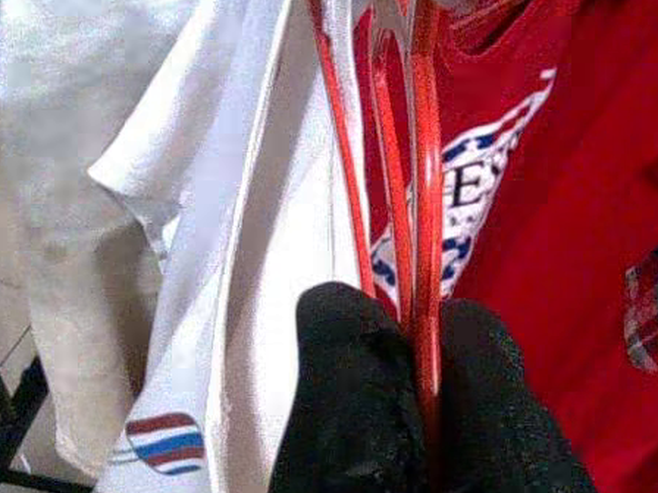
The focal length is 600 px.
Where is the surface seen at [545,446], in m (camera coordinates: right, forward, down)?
(0.023, 0.062, 0.022)

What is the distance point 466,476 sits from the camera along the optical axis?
6.1cm

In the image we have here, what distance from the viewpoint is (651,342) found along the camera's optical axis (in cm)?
38.0

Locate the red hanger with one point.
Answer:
(409, 143)

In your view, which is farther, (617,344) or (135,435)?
(617,344)

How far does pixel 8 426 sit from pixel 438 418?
85.3 cm

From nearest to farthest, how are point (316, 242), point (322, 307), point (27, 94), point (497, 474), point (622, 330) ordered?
point (497, 474)
point (322, 307)
point (316, 242)
point (27, 94)
point (622, 330)

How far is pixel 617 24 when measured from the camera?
0.328 metres

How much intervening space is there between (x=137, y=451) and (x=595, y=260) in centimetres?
31.2

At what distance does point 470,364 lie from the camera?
72 mm

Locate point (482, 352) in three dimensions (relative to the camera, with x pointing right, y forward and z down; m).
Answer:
(0.020, 0.074, 0.014)

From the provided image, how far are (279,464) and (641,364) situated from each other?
0.399 m

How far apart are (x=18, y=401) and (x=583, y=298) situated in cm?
72.4

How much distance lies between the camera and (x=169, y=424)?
205 millimetres

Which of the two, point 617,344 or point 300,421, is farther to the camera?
point 617,344

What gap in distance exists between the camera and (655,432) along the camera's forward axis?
15.69 inches

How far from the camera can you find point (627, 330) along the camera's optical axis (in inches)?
15.43

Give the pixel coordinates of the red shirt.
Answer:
[479,187]

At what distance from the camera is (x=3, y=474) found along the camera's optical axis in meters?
0.743
